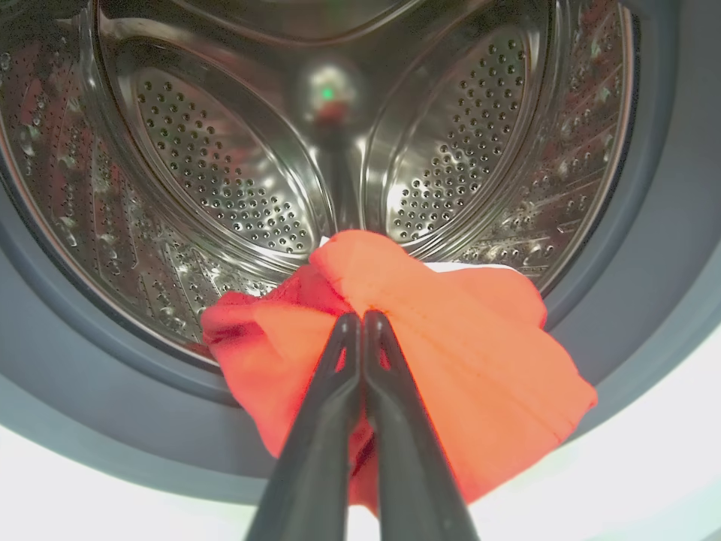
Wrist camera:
What is the distance between the camera and the surface at (x=611, y=336), in centimetres? Roughly is fine. Number only.
=> 14
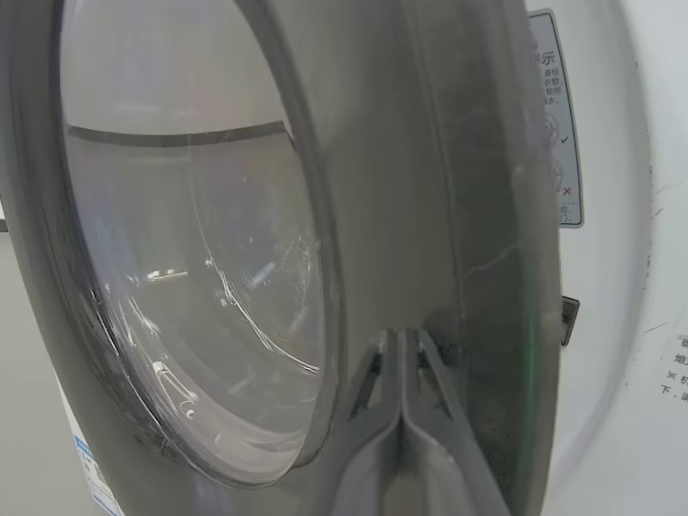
What is the distance between the camera and the surface at (x=579, y=224), in centimetres? Roughly is fine. Number only.
=> 18
